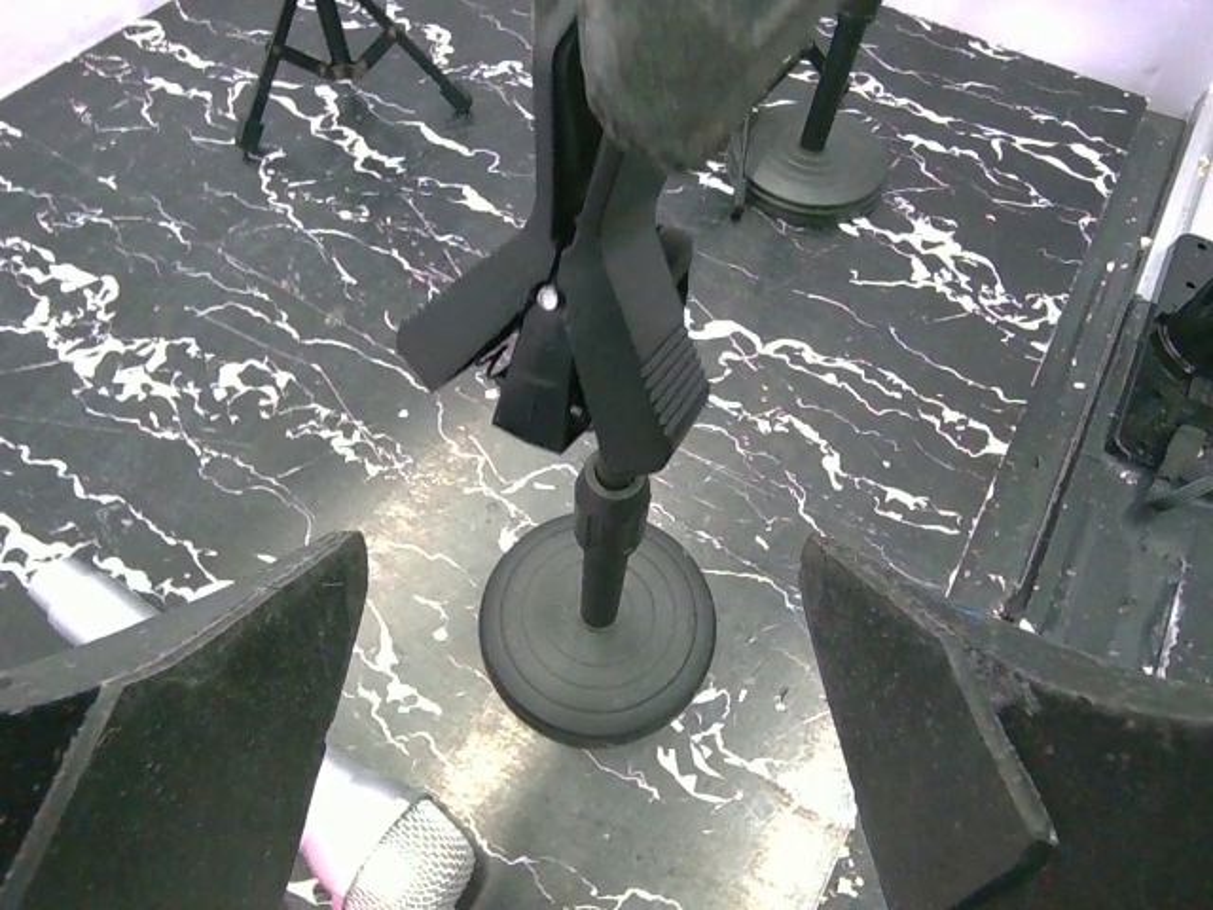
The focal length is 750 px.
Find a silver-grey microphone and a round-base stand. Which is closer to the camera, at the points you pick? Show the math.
Silver-grey microphone: pixel (381, 848), depth: about 26.1 cm
Round-base stand: pixel (592, 687), depth: about 32.3 cm
Comparison: 26.1 < 32.3
Answer: silver-grey microphone
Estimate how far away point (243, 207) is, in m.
0.481
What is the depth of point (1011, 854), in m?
0.078
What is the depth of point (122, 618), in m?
0.318
